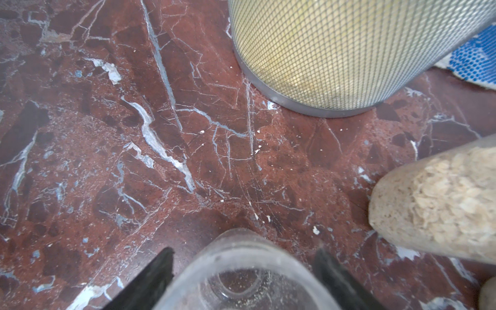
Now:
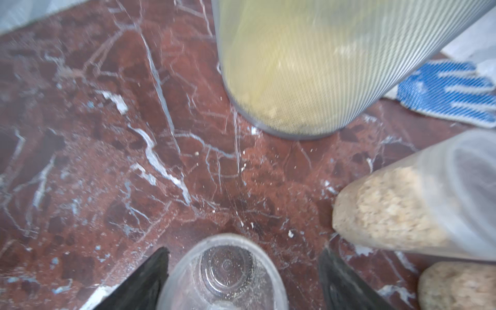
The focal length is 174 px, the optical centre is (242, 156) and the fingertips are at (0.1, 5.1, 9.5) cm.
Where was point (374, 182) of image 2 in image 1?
[438, 167]
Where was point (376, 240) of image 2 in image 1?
[442, 245]
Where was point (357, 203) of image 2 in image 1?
[412, 195]
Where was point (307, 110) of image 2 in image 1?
[341, 77]
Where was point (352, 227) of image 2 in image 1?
[401, 225]
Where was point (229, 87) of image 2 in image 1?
[241, 51]
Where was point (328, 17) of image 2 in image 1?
out of view
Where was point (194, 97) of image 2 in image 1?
[199, 65]
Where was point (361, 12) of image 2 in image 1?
out of view
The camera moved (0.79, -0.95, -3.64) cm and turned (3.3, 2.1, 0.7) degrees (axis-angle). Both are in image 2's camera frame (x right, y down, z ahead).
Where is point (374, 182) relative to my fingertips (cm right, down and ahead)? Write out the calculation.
In image 1: (438, 167)
Lens distortion: small
With the camera's turn undone = (438, 167) rotated by (-3.3, -2.1, -0.7) degrees = (425, 174)
Shift in x = 425 - 374 = 51 px
Pixels from centre = 425 - 242 = 183 px
Depth = (focal length × move right - pixels from centre × move ahead) / shift = (174 × 0.79 - 183 × (-3.64)) / 51 = (137.46 - (-666.12)) / 51 = 803.58 / 51 = 15.8 cm
Right of the camera = (x - centre x) × depth / focal length = (374 - 242) × 15.8 / 174 = 12.0 cm
Down from the camera = (y - centre y) × depth / focal length = (182 - 156) × 15.8 / 174 = 2.4 cm
From the fingertips = (right, down, depth) - fingertips = (12.0, 2.4, 15.8) - (0.1, 5.1, 9.5) = (11.9, -2.7, 6.3) cm
Between the fingers? no
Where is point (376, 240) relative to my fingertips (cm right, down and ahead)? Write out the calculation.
In image 1: (442, 245)
Lens distortion: small
With the camera's turn undone = (442, 245) rotated by (-3.3, -2.1, -0.7) degrees = (435, 252)
Shift in x = 435 - 376 = 59 px
Pixels from centre = 435 - 242 = 193 px
Depth = (focal length × move right - pixels from centre × move ahead) / shift = (174 × 0.79 - 193 × (-3.64)) / 59 = (137.46 - (-702.52)) / 59 = 839.98 / 59 = 14.2 cm
Right of the camera ≈ 11.0 cm
Down from the camera ≈ 6.5 cm
From the fingertips = (right, down, depth) - fingertips = (11.0, 6.5, 14.2) - (0.1, 5.1, 9.5) = (10.9, 1.4, 4.7) cm
Between the fingers? no
